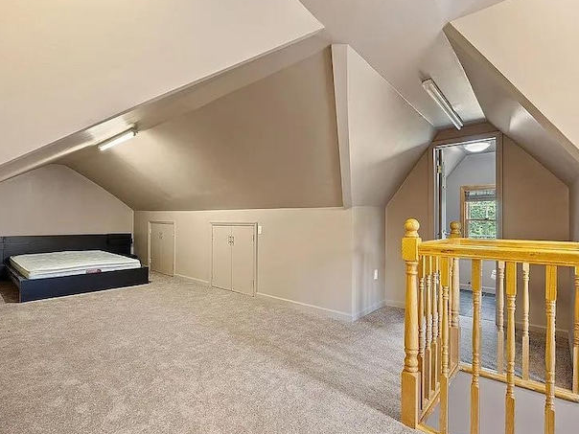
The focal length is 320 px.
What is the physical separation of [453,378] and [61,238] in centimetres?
708

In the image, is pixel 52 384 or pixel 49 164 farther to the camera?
pixel 49 164

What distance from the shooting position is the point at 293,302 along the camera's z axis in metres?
4.28

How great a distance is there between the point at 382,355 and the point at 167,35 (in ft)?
9.22

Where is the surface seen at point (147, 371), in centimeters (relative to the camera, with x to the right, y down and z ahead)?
(-107, 116, 244)

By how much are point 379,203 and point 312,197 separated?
1017 mm

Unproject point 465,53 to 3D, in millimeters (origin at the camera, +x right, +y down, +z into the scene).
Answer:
(1167, -1088, 2144)

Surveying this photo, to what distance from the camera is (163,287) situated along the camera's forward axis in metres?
5.27

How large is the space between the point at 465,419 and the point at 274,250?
274cm

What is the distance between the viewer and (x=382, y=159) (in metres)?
3.61

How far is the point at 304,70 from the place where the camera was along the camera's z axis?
2.53 metres

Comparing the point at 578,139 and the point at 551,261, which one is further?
the point at 578,139

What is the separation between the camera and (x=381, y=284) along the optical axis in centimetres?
445

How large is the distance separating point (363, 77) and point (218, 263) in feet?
12.3

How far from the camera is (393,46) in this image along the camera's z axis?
7.48ft

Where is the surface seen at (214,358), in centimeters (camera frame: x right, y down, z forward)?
(-62, 117, 267)

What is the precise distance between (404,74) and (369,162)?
0.98 m

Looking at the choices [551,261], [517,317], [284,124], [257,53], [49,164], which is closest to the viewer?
[551,261]

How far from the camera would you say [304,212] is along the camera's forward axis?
4192 mm

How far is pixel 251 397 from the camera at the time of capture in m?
2.11

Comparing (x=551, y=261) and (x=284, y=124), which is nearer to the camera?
(x=551, y=261)

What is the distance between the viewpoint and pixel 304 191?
3873mm

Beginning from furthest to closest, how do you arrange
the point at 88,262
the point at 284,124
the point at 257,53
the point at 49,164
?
the point at 49,164
the point at 88,262
the point at 284,124
the point at 257,53
